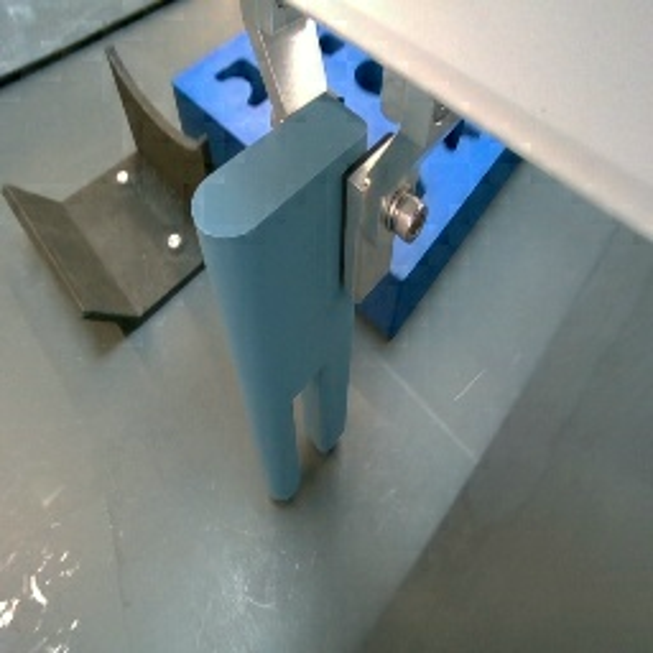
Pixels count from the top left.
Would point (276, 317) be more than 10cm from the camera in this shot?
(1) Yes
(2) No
(1)
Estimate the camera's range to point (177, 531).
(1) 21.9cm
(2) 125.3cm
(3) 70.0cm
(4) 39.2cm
(1)
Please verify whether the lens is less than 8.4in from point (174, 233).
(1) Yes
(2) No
(2)
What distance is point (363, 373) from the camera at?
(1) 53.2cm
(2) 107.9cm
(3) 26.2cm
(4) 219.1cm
(3)
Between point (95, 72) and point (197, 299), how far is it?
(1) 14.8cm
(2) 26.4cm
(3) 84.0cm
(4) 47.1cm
(2)
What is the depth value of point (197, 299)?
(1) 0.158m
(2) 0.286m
(2)
